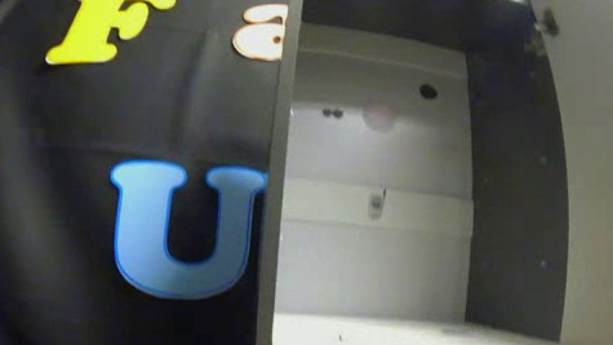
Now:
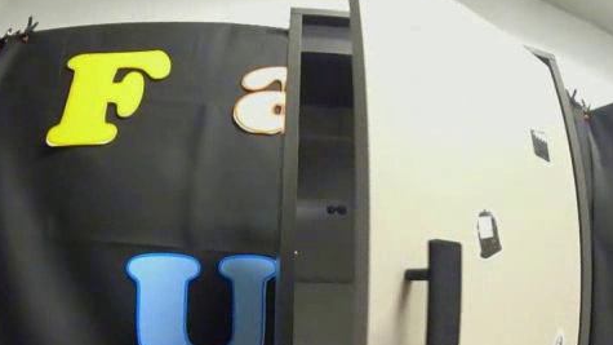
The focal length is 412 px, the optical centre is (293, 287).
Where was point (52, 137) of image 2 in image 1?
[52, 56]
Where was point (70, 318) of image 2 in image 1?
[46, 228]
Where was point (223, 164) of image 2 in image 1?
[219, 84]
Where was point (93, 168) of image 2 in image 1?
[88, 84]
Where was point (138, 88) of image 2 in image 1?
[142, 16]
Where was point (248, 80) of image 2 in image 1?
[250, 14]
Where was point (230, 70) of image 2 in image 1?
[233, 5]
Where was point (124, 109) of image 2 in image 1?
[126, 33]
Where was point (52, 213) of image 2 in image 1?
[42, 124]
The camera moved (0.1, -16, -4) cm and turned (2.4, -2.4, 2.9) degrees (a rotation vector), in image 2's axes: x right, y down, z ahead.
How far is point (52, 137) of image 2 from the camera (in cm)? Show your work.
Same point in image 1: (52, 56)
Lens distortion: too large to triangulate
Depth by eye ~ 80.0 cm
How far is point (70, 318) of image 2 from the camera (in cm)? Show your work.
Same point in image 1: (46, 228)
Lens distortion: too large to triangulate
Depth by eye ~ 80.9 cm
